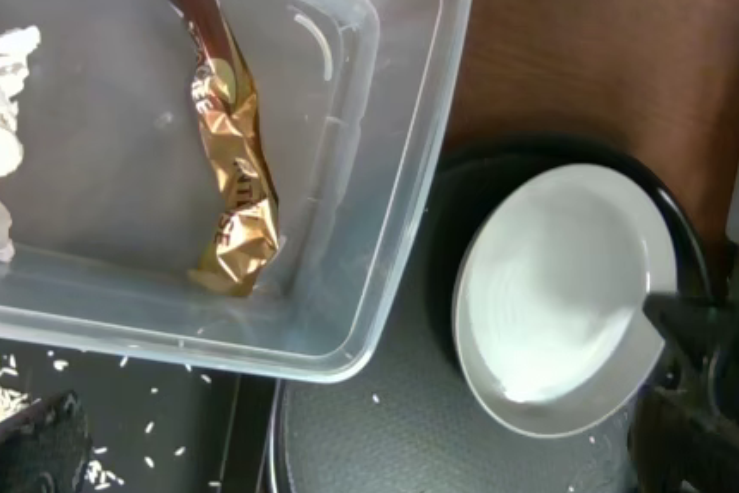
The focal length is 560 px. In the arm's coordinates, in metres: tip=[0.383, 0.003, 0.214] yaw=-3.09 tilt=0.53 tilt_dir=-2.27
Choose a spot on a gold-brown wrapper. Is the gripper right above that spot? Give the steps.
Gold-brown wrapper: pixel (243, 248)
Going straight down, the gripper lands at: (215, 258)
Offset right in the image ≈ 0.013 m
Offset up in the image ≈ 0.005 m
Image right, in the arm's axes = (cos(yaw), sin(yaw)) = (cos(-3.09), sin(-3.09)) = (-0.999, -0.052)
Image up, in the arm's axes = (-sin(yaw), cos(yaw)) = (0.052, -0.999)
Move = offset right × image right + offset up × image up = 0.013 × (-0.999, -0.052) + 0.005 × (0.052, -0.999) = (-0.013, -0.006) m
New position = tip + move = (0.383, 0.003) + (-0.013, -0.006) = (0.370, -0.003) m
Length of the move = √((-0.013)² + (-0.006)²) = 0.014 m
Lined up (within 0.02 m)? 0.014 < 0.02, so yes
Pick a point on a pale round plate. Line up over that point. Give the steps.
Pale round plate: pixel (571, 255)
Going straight down, the gripper lands at: (215, 258)
Offset right in the image ≈ 0.249 m
Offset up in the image ≈ -0.011 m
Image right, in the arm's axes = (cos(yaw), sin(yaw)) = (cos(-3.09), sin(-3.09)) = (-0.999, -0.052)
Image up, in the arm's axes = (-sin(yaw), cos(yaw)) = (0.052, -0.999)
Move = offset right × image right + offset up × image up = 0.249 × (-0.999, -0.052) + (-0.011) × (0.052, -0.999) = (-0.249, -0.002) m
New position = tip + move = (0.383, 0.003) + (-0.249, -0.002) = (0.134, 0.001) m
Length of the move = √((-0.249)² + (-0.002)²) = 0.249 m
Lined up before the move (within 0.02 m)? 0.249 ≥ 0.02, so no
